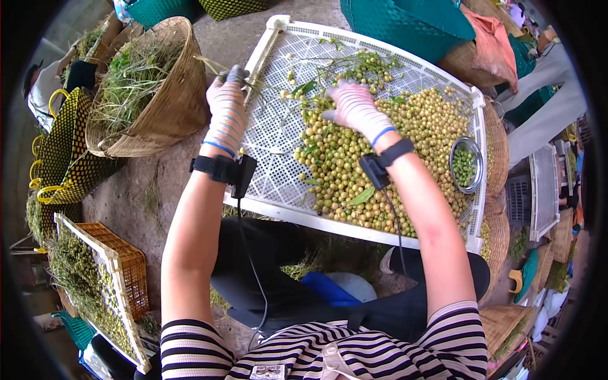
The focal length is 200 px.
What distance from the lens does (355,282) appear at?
0.54 metres

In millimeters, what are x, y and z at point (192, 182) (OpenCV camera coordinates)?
(-145, -5, 233)

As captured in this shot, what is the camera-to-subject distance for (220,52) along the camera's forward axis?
841mm

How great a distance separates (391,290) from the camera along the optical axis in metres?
0.72

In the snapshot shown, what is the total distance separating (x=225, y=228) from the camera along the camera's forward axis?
278 millimetres

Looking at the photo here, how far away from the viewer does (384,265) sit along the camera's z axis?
660 mm

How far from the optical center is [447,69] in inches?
28.41

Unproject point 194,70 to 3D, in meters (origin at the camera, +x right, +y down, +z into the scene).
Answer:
(-0.355, -0.389, 0.497)

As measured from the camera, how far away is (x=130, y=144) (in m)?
0.42

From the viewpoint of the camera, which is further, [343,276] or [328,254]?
[328,254]

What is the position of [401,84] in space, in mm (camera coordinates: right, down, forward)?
(320, -323, 496)

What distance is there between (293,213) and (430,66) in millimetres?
676

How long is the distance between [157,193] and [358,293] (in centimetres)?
97.0

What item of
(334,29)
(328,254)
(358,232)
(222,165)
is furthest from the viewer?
(328,254)

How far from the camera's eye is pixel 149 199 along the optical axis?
2.451 ft

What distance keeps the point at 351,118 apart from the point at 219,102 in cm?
22.2

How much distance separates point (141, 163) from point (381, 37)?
1.25m

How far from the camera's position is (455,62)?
63.5 cm

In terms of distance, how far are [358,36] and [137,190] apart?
1.20 metres

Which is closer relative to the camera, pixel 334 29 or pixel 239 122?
pixel 239 122

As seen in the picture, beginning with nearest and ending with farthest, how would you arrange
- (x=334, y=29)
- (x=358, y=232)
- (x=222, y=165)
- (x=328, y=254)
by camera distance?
(x=222, y=165) → (x=358, y=232) → (x=334, y=29) → (x=328, y=254)

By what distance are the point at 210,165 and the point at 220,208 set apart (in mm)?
66

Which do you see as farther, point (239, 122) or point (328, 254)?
point (328, 254)
